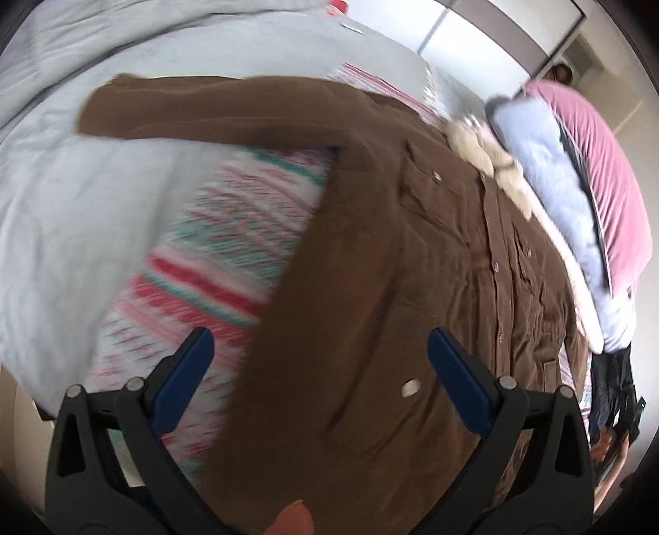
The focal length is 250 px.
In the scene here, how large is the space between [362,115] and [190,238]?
0.284 metres

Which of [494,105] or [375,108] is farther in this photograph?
[494,105]

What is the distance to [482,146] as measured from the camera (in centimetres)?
43.5

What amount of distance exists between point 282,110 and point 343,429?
1.093 ft

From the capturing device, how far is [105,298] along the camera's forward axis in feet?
0.460

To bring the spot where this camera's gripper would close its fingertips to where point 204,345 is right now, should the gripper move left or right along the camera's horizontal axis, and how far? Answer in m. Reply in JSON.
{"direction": "left", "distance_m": 0.047}

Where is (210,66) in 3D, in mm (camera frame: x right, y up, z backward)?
(-175, 323, -294)

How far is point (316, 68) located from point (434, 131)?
27.6 cm

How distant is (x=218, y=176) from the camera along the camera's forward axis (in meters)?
0.217

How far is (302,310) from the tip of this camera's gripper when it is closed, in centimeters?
5.1

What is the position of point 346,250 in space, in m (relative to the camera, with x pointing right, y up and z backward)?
(0.024, 0.012, -0.215)

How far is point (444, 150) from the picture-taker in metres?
0.360

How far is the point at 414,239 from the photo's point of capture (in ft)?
0.845

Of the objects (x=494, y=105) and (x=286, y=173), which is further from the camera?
(x=494, y=105)

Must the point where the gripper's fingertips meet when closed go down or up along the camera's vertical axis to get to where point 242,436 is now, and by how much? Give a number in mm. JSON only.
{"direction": "down", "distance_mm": 75}

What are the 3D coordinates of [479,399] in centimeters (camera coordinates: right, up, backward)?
(5.2, -4.4, -6.1)

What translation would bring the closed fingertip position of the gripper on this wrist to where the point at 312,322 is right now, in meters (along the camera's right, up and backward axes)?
(-0.004, -0.007, -0.049)

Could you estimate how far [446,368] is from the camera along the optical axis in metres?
0.086

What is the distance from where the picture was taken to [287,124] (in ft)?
0.810

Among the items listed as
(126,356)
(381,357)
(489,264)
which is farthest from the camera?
(489,264)

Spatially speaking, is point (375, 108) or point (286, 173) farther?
point (375, 108)

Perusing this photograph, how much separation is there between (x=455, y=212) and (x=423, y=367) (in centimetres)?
22.4

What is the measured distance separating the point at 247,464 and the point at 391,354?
0.140 m

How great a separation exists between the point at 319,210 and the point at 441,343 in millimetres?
164

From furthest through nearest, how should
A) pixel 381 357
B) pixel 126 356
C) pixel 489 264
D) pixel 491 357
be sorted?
pixel 489 264 > pixel 491 357 > pixel 381 357 > pixel 126 356

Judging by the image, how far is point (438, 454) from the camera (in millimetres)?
168

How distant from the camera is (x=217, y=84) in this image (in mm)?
242
